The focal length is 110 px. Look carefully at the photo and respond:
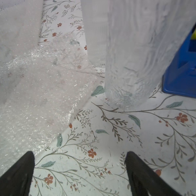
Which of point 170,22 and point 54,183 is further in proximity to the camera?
point 54,183

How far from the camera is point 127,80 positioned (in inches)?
5.43

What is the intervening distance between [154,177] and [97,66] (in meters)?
0.230

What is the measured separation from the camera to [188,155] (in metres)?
0.194

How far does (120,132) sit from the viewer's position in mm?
210

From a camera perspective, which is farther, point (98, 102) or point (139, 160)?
point (98, 102)

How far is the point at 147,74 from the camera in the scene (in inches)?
4.92

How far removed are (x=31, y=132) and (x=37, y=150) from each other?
0.129 feet

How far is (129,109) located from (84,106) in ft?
0.292

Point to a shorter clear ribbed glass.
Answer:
(136,59)

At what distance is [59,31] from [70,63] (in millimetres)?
134

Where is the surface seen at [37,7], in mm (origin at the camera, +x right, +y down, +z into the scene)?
(-231, -325, 379)

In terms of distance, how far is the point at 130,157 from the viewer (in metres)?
0.095

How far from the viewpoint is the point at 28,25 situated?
1.167ft

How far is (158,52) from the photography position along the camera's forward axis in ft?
0.329

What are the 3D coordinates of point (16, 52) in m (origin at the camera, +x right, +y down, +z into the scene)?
(-0.266, -0.138, 0.315)

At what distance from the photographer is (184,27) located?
0.286 ft

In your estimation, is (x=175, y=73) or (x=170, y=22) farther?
(x=175, y=73)
